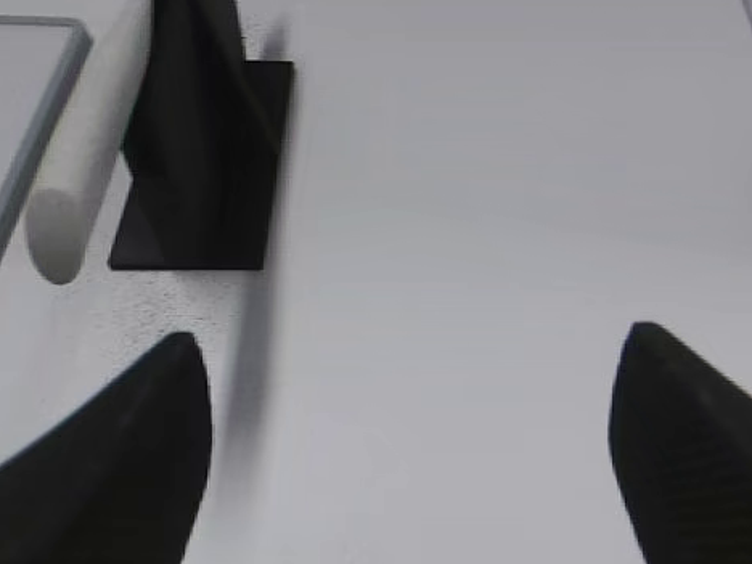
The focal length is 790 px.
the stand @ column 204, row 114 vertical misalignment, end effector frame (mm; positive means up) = -39
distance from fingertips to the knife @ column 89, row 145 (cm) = 19.1
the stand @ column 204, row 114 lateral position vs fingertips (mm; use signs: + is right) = -101
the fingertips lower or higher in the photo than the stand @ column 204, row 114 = lower
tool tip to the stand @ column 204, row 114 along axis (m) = 0.288
